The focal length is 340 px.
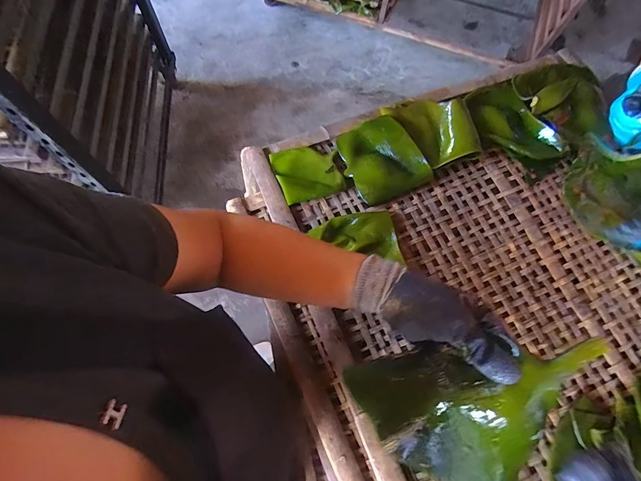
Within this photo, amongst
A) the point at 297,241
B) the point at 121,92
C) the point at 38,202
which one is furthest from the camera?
the point at 121,92

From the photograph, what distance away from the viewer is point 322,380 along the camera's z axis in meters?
0.588

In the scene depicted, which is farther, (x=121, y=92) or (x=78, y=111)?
(x=121, y=92)

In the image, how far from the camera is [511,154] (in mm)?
665

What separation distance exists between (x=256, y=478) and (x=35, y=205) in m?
0.228

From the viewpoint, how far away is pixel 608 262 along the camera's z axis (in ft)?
1.984

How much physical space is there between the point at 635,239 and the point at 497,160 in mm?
246

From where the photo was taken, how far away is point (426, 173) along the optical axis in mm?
636

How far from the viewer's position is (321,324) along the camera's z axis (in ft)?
1.798

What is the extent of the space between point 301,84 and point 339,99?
0.259 m

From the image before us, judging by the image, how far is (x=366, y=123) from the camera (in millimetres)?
654

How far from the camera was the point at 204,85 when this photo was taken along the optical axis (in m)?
2.121

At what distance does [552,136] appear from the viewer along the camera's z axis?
0.652 meters

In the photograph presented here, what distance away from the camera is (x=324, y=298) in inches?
14.93

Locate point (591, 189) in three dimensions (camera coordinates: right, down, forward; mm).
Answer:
(515, -98, 648)

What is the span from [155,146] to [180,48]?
0.944 meters

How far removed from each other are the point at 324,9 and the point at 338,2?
13.2 centimetres

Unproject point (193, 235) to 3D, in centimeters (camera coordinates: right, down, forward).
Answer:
(-12.6, -0.5, 33.7)

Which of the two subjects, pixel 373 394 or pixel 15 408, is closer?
pixel 15 408

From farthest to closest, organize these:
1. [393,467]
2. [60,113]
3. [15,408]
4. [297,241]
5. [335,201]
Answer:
[60,113] > [335,201] > [393,467] > [297,241] > [15,408]

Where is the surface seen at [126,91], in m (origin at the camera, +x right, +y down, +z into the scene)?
(-0.770, -0.593, 1.355)

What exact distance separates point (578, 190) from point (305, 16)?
225.2 cm

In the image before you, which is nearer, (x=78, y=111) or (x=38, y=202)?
(x=38, y=202)
